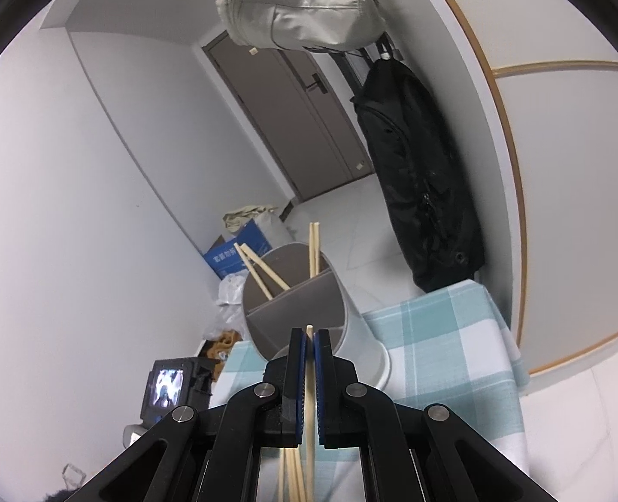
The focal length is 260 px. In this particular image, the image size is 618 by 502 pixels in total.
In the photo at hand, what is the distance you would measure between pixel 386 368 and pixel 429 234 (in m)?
0.24

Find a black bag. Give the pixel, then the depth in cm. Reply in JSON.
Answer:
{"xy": [419, 176], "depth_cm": 35.3}

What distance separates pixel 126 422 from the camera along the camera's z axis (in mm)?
718

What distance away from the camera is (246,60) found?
6.430 feet

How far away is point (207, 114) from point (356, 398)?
2324mm

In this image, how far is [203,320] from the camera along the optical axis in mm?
1296

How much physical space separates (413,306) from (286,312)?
187 millimetres

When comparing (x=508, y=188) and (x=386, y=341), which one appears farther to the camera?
(x=386, y=341)

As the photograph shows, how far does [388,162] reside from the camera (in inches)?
14.25

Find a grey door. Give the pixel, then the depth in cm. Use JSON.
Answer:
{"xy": [303, 121], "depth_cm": 223.5}

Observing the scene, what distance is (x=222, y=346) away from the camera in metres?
1.08

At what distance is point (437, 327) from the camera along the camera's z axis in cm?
29.3

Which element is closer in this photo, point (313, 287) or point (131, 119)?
point (313, 287)

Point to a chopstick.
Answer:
[310, 331]

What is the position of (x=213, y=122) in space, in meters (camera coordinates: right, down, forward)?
(-0.793, -1.083, 1.923)

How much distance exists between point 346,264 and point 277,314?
108.5 centimetres

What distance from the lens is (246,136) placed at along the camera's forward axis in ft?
7.63

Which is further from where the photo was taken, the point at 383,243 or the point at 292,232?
the point at 292,232

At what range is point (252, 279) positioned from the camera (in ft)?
0.94

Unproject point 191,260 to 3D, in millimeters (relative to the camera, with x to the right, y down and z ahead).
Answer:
(-653, 44, 1366)
